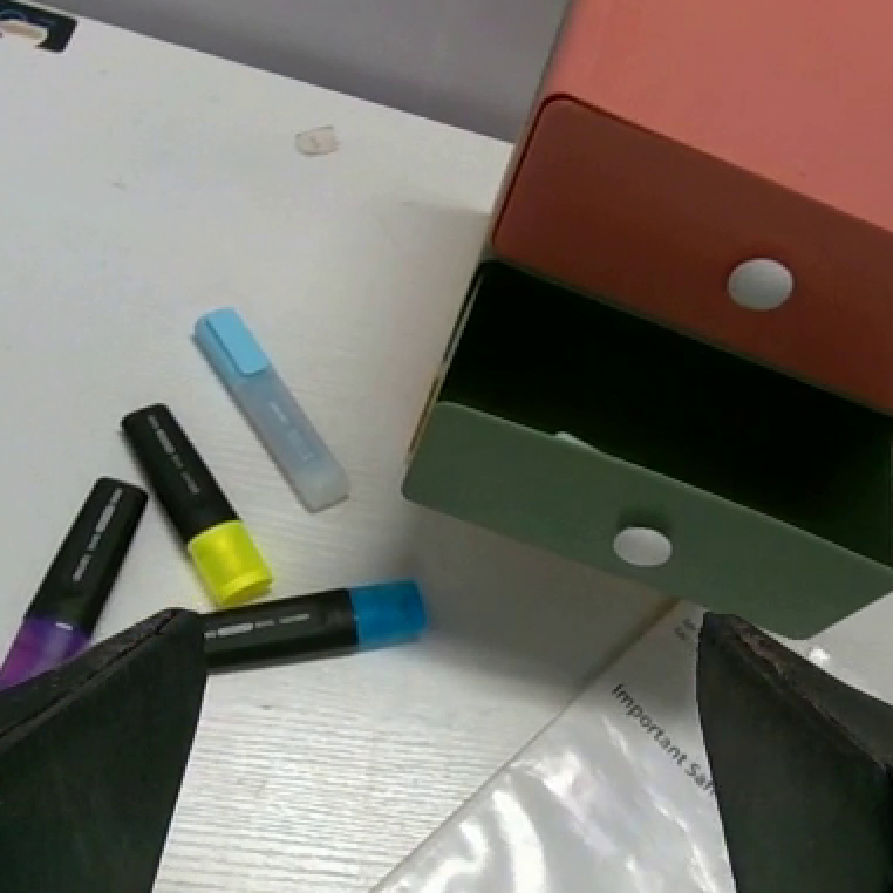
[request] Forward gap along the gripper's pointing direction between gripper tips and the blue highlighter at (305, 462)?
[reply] 8.7 in
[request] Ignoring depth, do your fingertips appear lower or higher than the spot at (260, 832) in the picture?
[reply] higher
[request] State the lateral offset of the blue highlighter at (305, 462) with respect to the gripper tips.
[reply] left by 3.1 in
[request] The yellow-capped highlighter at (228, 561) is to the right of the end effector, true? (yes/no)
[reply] no
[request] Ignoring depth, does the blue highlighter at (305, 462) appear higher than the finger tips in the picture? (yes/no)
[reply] yes
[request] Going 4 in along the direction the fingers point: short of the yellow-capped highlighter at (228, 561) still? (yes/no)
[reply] yes
